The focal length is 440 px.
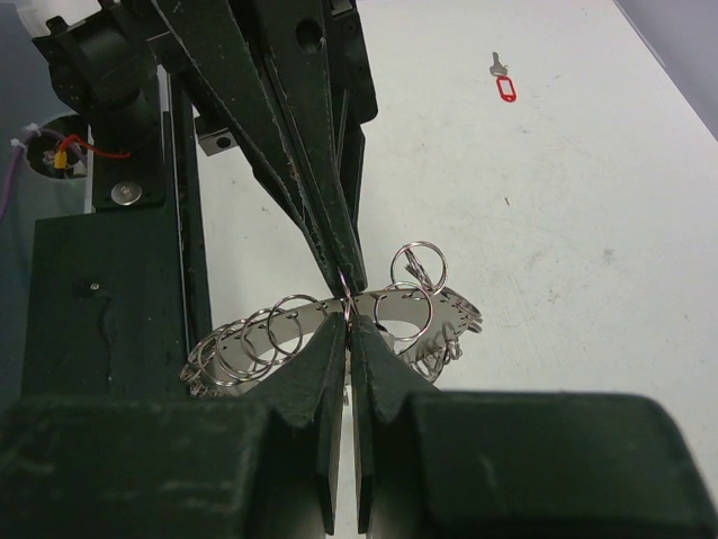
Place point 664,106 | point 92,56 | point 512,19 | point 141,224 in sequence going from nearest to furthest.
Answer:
point 92,56, point 141,224, point 664,106, point 512,19

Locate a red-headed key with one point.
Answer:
(503, 86)

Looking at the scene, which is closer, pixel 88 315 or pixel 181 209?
pixel 88 315

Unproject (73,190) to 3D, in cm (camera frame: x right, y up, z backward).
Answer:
(-30.0, 8.3, -46.0)

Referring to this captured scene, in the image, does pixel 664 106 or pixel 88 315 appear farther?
pixel 664 106

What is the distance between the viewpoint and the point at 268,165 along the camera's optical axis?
5.48 inches

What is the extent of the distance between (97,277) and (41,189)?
0.425 feet

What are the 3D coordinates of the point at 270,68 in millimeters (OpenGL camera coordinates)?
(-27, 60, -132)

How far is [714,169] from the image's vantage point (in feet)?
1.937

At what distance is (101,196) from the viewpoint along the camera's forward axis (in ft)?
1.480

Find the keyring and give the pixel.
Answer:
[430, 313]

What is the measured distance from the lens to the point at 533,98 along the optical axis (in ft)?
2.008

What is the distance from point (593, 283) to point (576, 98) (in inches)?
11.64

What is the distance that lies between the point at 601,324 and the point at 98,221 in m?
0.529

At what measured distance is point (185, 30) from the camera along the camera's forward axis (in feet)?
0.409

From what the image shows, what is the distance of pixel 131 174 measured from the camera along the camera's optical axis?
0.467 m

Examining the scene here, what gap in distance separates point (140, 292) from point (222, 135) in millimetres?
284

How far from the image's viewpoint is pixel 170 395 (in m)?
0.379

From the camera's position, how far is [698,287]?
1.640 feet
